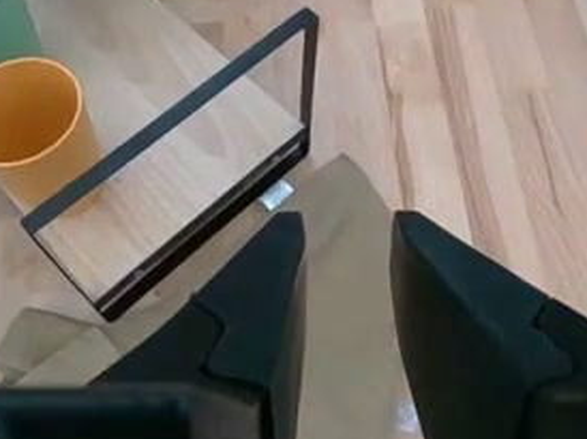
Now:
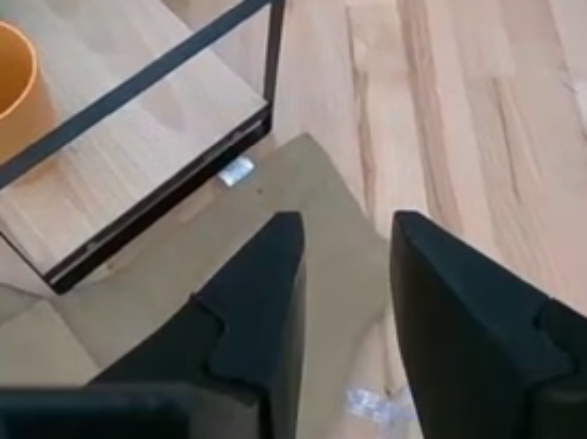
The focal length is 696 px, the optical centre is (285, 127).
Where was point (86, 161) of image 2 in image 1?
[131, 190]
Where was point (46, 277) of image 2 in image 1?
[97, 305]
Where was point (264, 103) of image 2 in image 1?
[301, 127]
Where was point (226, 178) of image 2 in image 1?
[266, 202]
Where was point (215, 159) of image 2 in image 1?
[255, 184]
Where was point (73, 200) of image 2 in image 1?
[120, 229]
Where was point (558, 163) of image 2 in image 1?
out of view
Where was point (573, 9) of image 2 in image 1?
out of view
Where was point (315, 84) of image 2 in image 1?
[350, 106]
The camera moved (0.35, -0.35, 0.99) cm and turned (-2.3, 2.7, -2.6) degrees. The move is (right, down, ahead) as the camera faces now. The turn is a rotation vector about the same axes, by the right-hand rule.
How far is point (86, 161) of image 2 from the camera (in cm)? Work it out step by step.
Same point in image 1: (131, 190)
Lens distortion: small
Corrected for the turn = (131, 190) rotated by (2.3, -2.7, 2.6) degrees = (95, 155)
Disparity in x = 95 - 86 = 9 px, too small to triangulate
Estimated depth ~ 50.6 cm
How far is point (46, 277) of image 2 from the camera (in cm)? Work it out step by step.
Same point in image 1: (97, 305)
Lens distortion: small
Corrected for the turn = (97, 305) rotated by (2.3, -2.7, 2.6) degrees = (56, 268)
Disparity in x = 56 - 46 = 10 px
Pixels from centre = 56 - 285 = -229 px
Depth = (focal length * move right - pixels from centre * move ahead) / disparity = (696 * 0.35 - (-229) * 0.99) / 10 = (243.6 - (-226.71)) / 10 = 470.31 / 10 = 47.0 cm
